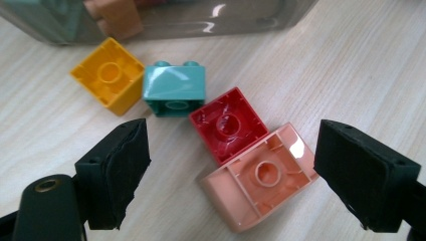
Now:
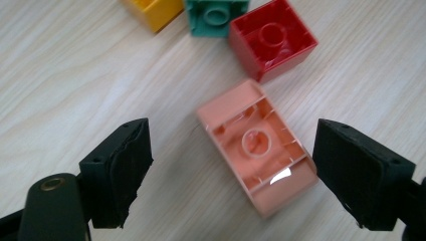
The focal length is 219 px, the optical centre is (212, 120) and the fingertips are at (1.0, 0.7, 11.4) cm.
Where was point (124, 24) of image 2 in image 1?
[90, 106]
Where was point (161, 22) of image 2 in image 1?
[125, 108]
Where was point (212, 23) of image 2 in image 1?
[173, 108]
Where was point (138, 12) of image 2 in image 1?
[100, 103]
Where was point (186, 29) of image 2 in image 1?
[151, 110]
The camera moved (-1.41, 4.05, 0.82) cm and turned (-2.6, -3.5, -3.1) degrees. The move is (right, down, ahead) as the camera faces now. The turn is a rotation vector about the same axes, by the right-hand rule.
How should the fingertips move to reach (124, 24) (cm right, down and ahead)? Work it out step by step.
Match in image 1: (90, 106)
Lens distortion: small
With the camera's turn undone = (90, 106) rotated by (2.6, 3.5, 3.1) degrees = (108, 91)
Parallax in y = 91 - 24 = 67 px
Pixels from centre = 91 - 120 = -29 px
Depth = (focal length · move down - pixels from centre · move ahead) / parallax = (219 · 4.05 - (-29) · 0.82) / 67 = (886.95 - (-23.78)) / 67 = 910.73 / 67 = 13.6 cm
Right of the camera = (x - centre x) · depth / focal length = (124 - 212) · 13.6 / 219 = -5.5 cm
Down from the camera = (y - centre y) · depth / focal length = (24 - 120) · 13.6 / 219 = -6.0 cm
From the fingertips = (right, down, depth) - fingertips = (-5.5, -6.0, 13.6) - (1.0, 0.7, 11.4) = (-6.5, -6.7, 2.2) cm
Between the fingers? no
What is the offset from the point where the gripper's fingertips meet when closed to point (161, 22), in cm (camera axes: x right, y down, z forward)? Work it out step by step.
Match in image 1: (125, 108)
Lens distortion: small
With the camera's turn undone = (125, 108) rotated by (2.6, 3.5, 3.1) degrees = (141, 94)
Parallax in y = 94 - 22 = 72 px
Pixels from centre = 94 - 120 = -26 px
Depth = (focal length · move down - pixels from centre · move ahead) / parallax = (219 · 4.05 - (-26) · 0.82) / 72 = (886.95 - (-21.32)) / 72 = 908.27 / 72 = 12.6 cm
Right of the camera = (x - centre x) · depth / focal length = (161 - 212) · 12.6 / 219 = -2.9 cm
Down from the camera = (y - centre y) · depth / focal length = (22 - 120) · 12.6 / 219 = -5.6 cm
From the fingertips = (right, down, depth) - fingertips = (-2.9, -5.6, 12.6) - (1.0, 0.7, 11.4) = (-3.9, -6.3, 1.2) cm
Between the fingers? no
